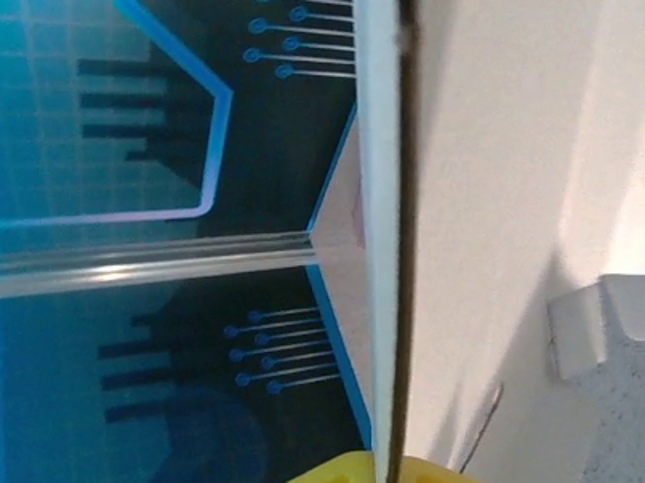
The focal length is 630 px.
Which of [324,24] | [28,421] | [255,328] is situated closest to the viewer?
[324,24]

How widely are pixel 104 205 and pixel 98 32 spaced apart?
0.254 metres

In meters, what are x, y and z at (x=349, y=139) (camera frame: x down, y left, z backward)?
(-0.124, -0.035, -0.771)

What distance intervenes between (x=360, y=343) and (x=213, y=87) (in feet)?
1.146

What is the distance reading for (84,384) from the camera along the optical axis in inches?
30.96

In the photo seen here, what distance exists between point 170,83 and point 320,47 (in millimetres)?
166

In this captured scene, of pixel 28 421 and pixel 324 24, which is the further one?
pixel 28 421

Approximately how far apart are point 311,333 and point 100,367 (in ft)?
0.926

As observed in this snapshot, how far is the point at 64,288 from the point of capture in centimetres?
85.5

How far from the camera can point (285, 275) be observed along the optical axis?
3.146 feet

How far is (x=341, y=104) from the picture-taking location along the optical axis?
771 millimetres

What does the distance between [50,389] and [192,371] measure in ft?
0.548

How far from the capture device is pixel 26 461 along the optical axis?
72.0cm

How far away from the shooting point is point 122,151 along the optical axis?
0.747 metres

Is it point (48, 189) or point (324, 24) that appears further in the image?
point (48, 189)

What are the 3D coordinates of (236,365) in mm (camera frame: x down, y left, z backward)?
(167, 114, -848)

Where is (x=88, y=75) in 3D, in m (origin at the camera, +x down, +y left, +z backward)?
(-0.166, 0.233, -0.654)

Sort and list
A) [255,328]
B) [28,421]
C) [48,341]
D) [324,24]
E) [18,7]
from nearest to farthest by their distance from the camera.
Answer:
[18,7] → [324,24] → [28,421] → [48,341] → [255,328]

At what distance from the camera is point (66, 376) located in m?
0.788

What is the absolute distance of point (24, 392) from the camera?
76.5 cm

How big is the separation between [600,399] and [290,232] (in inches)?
24.16

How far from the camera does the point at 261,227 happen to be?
0.937 meters

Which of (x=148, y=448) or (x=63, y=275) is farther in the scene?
(x=63, y=275)
